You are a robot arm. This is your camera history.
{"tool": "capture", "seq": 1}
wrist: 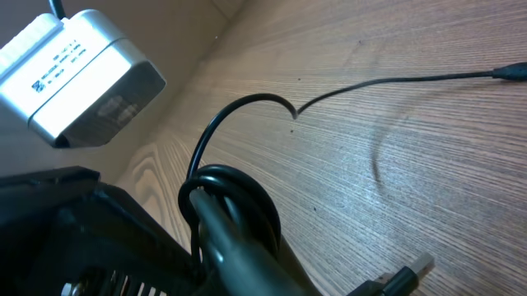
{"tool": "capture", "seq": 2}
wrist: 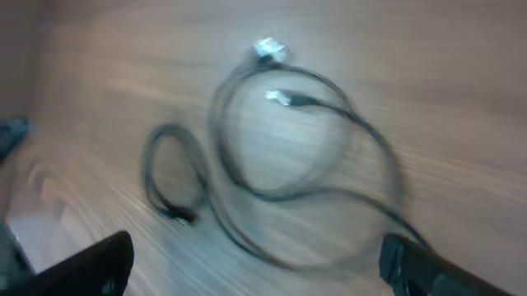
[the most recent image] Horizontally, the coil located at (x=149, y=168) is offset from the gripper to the left.
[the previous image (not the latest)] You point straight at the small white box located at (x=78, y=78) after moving 6.1 cm left and 5.5 cm up.
